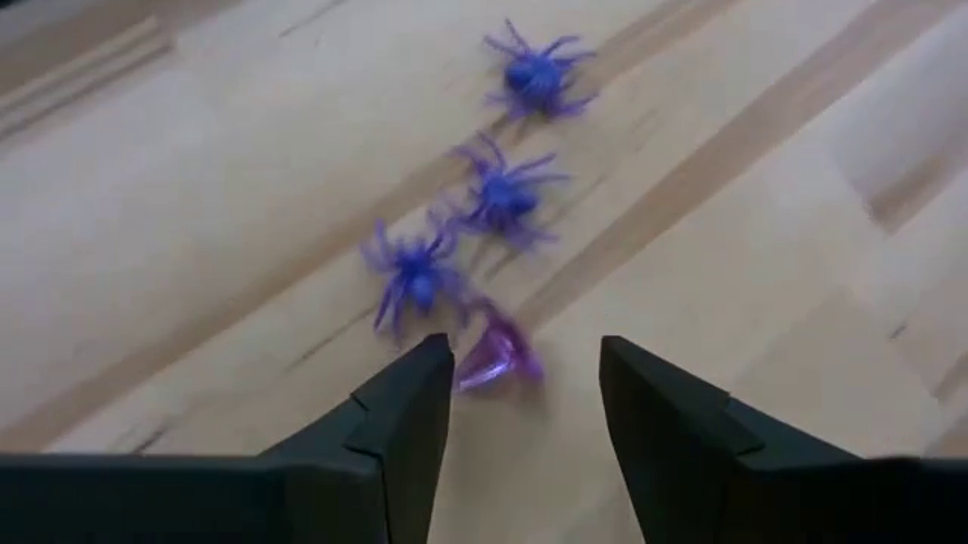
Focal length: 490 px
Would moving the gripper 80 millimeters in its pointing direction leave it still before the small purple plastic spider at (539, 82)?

No.

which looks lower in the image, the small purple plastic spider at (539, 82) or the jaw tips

The jaw tips.

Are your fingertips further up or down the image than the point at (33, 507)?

Up.

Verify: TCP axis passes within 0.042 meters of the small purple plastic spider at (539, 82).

No.

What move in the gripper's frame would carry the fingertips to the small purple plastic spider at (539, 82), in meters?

0.004 to the right, 0.060 up, 0.049 forward

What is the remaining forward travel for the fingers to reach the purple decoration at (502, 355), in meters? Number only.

0.012

